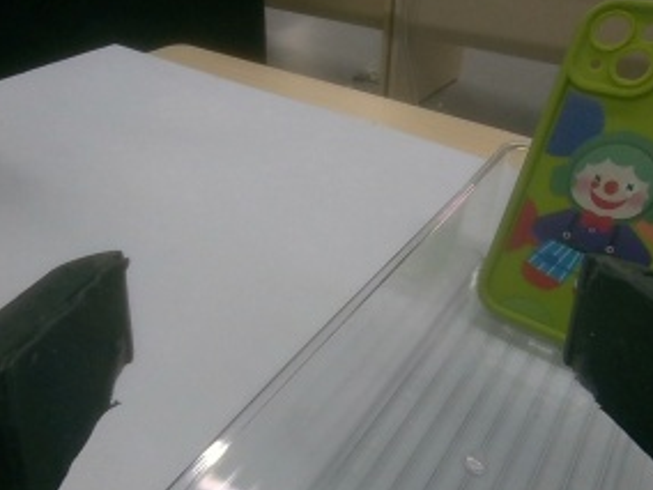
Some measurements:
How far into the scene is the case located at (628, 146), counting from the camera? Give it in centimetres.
Around 22.3 centimetres.
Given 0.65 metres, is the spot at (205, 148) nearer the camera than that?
Yes.
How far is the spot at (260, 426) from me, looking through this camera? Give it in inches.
Around 8.6 inches.
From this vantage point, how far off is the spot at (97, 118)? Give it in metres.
Around 0.460 metres.
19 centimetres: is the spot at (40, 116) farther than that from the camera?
Yes.
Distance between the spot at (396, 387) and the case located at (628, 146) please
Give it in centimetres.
Around 14.8 centimetres.
